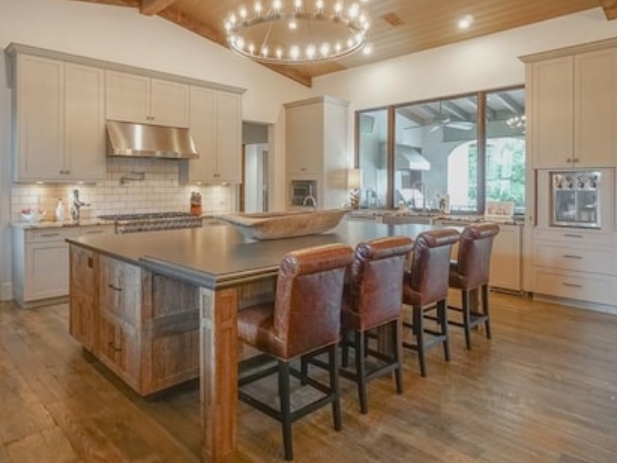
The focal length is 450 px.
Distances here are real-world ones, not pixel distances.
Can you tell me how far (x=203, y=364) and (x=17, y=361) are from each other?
6.56 feet

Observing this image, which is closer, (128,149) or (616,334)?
(616,334)

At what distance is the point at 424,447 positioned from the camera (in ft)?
7.91

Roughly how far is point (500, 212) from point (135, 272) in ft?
15.6

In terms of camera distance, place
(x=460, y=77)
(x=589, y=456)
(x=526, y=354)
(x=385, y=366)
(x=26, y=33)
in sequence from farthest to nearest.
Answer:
(x=460, y=77)
(x=26, y=33)
(x=526, y=354)
(x=385, y=366)
(x=589, y=456)

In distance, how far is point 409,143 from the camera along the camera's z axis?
283 inches

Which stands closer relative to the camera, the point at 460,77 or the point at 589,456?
the point at 589,456

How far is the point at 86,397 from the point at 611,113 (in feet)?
17.6

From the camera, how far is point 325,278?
7.49ft

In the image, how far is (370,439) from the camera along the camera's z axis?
246cm

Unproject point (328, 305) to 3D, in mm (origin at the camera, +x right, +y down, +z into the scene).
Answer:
(91, 375, 2358)

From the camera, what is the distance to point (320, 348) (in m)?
2.39

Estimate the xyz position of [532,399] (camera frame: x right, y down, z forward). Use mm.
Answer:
(1360, 1018, 2961)

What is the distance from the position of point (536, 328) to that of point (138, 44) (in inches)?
224

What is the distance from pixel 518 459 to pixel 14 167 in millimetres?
5184

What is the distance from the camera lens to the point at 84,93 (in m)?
4.97

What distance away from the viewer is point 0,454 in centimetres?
217

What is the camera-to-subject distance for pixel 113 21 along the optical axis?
5.50m

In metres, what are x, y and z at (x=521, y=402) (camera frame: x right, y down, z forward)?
(1.28, 1.02, 2.92)

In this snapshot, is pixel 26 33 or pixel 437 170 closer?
pixel 26 33

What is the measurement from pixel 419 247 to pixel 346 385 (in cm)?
104

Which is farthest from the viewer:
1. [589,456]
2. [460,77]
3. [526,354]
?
[460,77]

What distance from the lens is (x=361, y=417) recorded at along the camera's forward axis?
2.68m
